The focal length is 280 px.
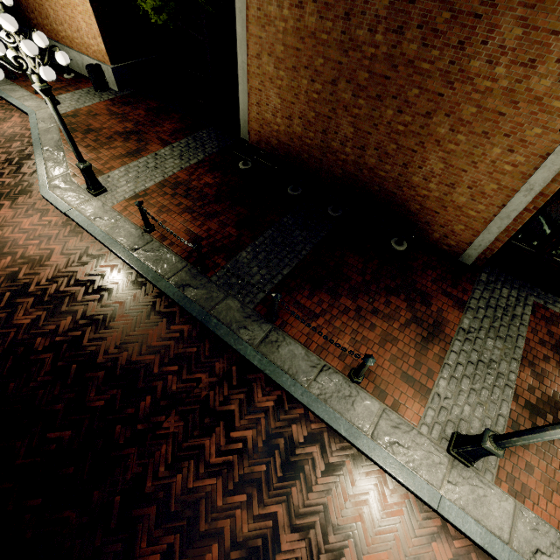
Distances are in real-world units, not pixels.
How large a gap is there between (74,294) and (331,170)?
7187 millimetres

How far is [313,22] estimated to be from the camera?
6105mm

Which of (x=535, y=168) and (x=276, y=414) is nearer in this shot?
(x=276, y=414)

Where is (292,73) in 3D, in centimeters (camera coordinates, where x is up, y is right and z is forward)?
(522, 32, 707)

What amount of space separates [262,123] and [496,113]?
5.95 m

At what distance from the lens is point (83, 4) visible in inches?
395

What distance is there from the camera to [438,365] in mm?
5559

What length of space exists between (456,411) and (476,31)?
658 centimetres

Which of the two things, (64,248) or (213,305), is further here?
(64,248)

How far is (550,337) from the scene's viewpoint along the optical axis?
242 inches

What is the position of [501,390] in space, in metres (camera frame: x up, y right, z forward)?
(-2.10, 4.22, 5.32)

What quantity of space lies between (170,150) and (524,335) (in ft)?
36.5

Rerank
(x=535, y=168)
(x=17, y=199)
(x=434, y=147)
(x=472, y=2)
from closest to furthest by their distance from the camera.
(x=472, y=2) < (x=535, y=168) < (x=434, y=147) < (x=17, y=199)

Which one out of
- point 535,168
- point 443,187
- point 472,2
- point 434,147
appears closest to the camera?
point 472,2

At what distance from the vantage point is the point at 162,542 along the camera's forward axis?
385 centimetres

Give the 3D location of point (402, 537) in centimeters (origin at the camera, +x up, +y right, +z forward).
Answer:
(-374, 177, 407)

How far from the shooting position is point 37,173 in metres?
8.19

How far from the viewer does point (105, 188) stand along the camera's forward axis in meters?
7.86

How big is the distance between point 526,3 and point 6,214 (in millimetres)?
11592

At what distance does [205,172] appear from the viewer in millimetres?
8859

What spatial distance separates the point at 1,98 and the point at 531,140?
17.3 meters

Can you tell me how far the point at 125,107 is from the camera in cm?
1112

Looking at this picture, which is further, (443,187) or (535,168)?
(443,187)
